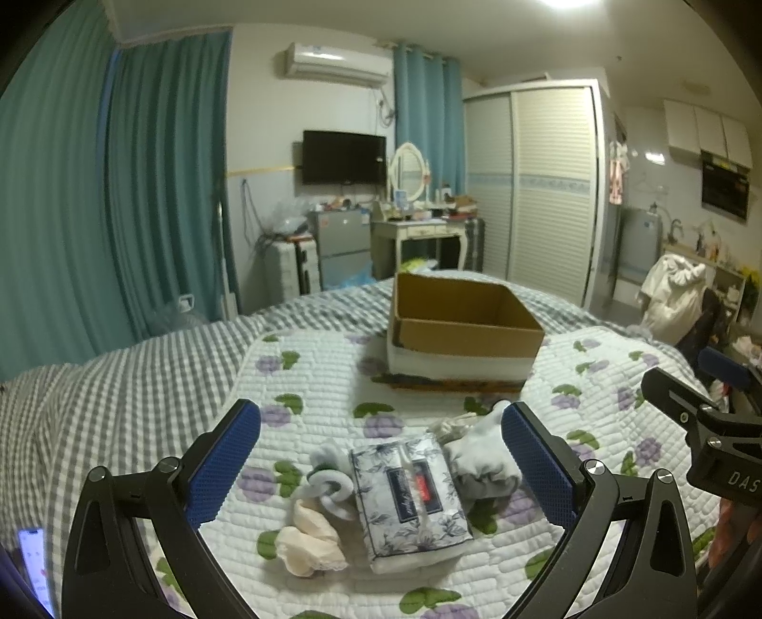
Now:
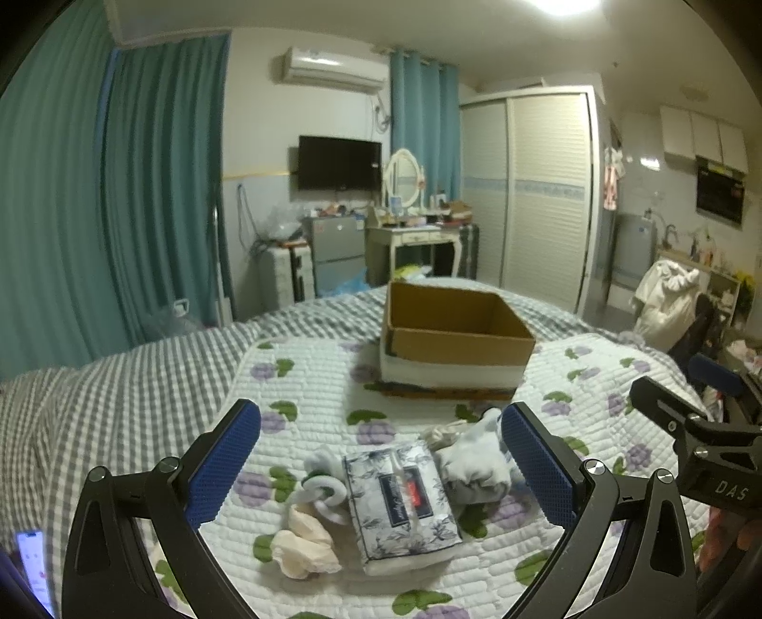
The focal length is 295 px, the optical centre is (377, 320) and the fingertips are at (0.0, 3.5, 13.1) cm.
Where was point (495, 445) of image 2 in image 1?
[502, 441]
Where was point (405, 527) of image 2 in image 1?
[414, 523]
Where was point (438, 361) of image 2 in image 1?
[447, 353]
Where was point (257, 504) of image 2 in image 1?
[262, 499]
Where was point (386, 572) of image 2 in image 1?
[393, 570]
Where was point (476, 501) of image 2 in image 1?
[486, 495]
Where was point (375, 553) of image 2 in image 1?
[382, 549]
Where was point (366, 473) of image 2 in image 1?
[374, 466]
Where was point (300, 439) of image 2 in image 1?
[306, 433]
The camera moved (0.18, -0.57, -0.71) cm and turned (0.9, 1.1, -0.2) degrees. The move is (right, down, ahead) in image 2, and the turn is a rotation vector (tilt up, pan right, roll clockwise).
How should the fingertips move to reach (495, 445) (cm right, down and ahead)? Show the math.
Match in image 1: (502, 441)
Lens distortion: too large to triangulate
Depth ≈ 27.2 cm
Right of the camera ≈ 12.4 cm
Down from the camera ≈ 13.2 cm
From the fingertips = (right, down, depth) − fingertips = (12.4, 13.2, 27.2) − (0.0, 3.5, 13.1) = (12.4, 9.7, 14.1) cm
Is that point where the fingertips would close? no
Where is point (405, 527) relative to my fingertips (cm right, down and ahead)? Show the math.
Match in image 1: (414, 523)
Lens distortion: too large to triangulate
Depth ≈ 19.0 cm
Right of the camera ≈ 2.2 cm
Down from the camera ≈ 16.3 cm
From the fingertips = (right, down, depth) − fingertips = (2.2, 16.3, 19.0) − (0.0, 3.5, 13.1) = (2.2, 12.8, 5.9) cm
Is that point where the fingertips would close? no
